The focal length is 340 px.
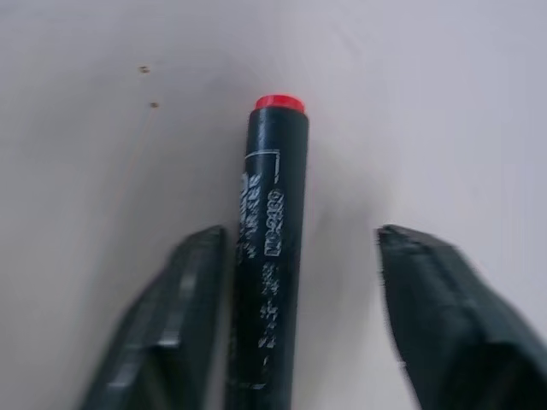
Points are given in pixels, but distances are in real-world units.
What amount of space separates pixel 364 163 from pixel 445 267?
6.0cm

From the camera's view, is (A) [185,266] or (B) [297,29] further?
(B) [297,29]

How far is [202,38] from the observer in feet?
0.39

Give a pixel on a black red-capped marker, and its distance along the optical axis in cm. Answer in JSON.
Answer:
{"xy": [269, 255], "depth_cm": 9.1}

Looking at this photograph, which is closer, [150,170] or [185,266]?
[185,266]

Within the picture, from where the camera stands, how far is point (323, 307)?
0.11 meters

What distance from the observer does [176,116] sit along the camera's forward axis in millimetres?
111

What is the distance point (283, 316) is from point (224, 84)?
0.261ft

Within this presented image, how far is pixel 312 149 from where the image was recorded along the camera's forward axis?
11.8cm

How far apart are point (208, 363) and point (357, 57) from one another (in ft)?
0.40

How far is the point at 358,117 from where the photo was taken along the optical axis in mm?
127

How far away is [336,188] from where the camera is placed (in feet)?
0.38

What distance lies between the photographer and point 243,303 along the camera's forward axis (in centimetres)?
9.0

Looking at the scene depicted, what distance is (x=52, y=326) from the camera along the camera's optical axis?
0.09 meters

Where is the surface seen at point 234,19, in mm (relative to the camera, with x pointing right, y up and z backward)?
(-13, 69, -124)

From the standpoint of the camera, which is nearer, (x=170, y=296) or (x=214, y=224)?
(x=170, y=296)

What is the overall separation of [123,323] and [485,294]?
68 mm

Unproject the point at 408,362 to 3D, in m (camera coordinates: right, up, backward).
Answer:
(0.032, -0.036, -0.077)
